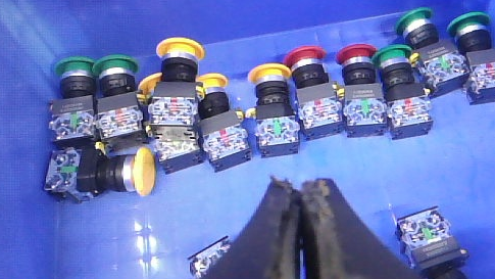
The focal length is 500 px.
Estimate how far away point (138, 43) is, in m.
0.455
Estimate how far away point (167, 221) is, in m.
0.397
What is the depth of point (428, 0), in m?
0.490
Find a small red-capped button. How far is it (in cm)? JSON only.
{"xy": [357, 49], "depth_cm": 43.6}
